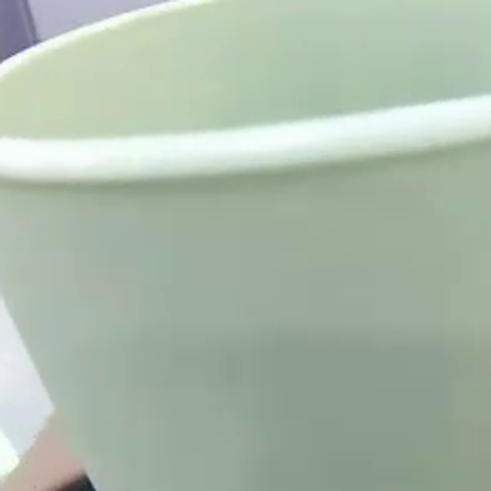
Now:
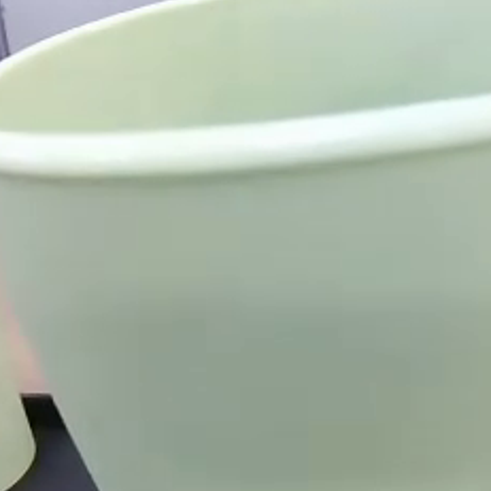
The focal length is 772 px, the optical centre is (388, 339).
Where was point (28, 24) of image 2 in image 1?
hidden
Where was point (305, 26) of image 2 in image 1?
moved
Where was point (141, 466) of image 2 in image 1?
on the gripper
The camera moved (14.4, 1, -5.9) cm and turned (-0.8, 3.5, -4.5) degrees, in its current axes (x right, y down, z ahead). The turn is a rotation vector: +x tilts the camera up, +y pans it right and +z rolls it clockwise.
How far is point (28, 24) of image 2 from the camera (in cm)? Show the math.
Same point in image 1: hidden, so can't triangulate
Depth ≈ 369.6 cm
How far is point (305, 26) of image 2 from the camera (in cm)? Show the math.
Same point in image 1: it moved, so can't triangulate
Depth ≈ 10.7 cm
